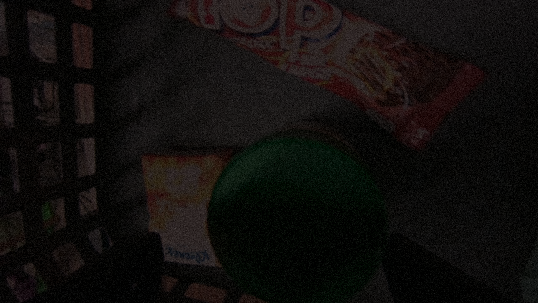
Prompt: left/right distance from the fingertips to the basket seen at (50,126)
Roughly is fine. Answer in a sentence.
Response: The lateral move that lines the hand up with the basket seen at (50,126) is 12 cm to the left.

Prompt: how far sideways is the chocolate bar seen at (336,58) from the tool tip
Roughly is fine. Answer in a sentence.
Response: The side-to-side move that centers the gripper on the chocolate bar seen at (336,58) is 4 cm to the right.

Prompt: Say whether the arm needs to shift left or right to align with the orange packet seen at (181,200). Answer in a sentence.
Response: Compared with the jaws, the orange packet seen at (181,200) is off to the left.

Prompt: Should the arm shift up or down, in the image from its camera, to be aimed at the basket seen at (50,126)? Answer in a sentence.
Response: For pointing at the basket seen at (50,126), the required shift in the wrist image is up.

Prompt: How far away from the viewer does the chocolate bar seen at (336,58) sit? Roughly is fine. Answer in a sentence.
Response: From the lens, the chocolate bar seen at (336,58) is about 14 cm away.

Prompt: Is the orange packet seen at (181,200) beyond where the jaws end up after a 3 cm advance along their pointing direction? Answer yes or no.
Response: yes

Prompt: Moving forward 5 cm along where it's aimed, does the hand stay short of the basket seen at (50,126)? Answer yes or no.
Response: yes

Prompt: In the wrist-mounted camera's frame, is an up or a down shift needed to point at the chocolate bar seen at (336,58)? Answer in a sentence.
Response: In the wrist camera frame, the gripper points at the chocolate bar seen at (336,58) by going up.

